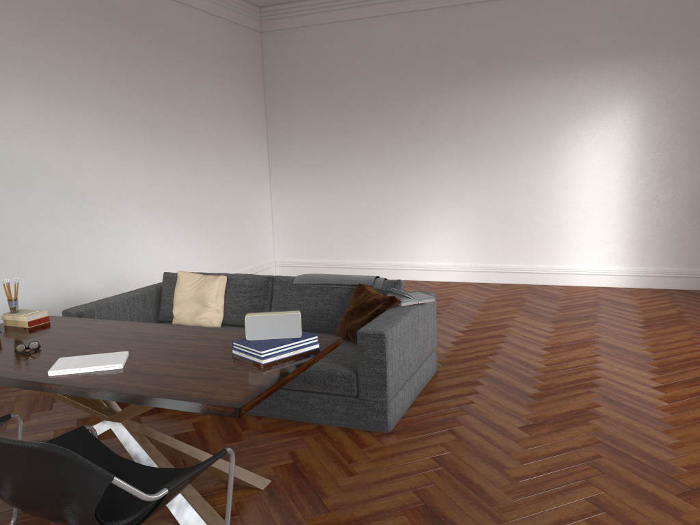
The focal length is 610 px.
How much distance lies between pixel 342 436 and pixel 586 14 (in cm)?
621

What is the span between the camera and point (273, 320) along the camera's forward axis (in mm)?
2985

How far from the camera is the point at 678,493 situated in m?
2.96

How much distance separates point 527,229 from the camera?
803 centimetres

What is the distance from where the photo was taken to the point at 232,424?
399cm

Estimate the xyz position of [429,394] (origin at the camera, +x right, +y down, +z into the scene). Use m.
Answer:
(0.57, 0.85, 4.37)

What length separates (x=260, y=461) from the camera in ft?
11.3

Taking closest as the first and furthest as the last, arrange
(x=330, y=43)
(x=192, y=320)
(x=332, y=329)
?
(x=332, y=329)
(x=192, y=320)
(x=330, y=43)

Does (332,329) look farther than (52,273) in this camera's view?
No

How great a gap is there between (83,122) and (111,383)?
4174mm

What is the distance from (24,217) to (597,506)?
5.02 meters

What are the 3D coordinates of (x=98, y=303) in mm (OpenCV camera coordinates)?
(-1987, 222, 4795)

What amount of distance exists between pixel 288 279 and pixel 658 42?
17.8ft

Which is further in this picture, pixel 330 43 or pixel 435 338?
pixel 330 43

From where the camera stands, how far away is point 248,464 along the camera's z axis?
3.43 metres

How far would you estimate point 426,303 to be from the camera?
4.49 m

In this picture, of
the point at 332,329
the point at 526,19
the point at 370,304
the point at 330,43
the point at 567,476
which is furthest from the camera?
the point at 330,43

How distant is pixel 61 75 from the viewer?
5.68 metres

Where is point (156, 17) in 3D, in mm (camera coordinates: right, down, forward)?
(-2189, -2927, 6869)

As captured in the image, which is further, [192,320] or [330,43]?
[330,43]

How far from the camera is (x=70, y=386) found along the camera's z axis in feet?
8.55

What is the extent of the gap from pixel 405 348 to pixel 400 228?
15.8 feet

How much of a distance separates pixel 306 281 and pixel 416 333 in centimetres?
105
